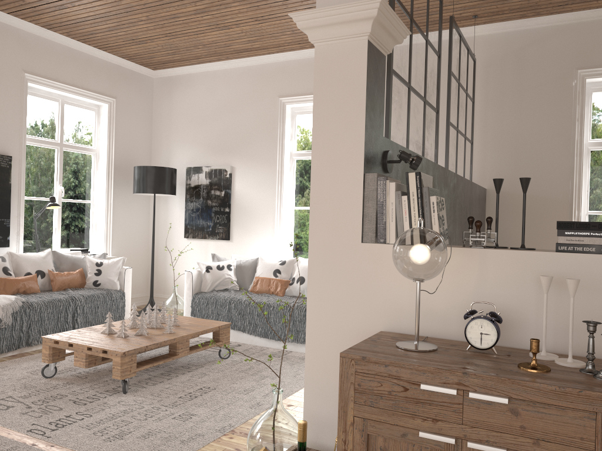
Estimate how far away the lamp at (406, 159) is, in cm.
225.2
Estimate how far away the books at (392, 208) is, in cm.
208.0
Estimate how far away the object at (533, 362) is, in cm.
150.8
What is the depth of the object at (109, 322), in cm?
379.6
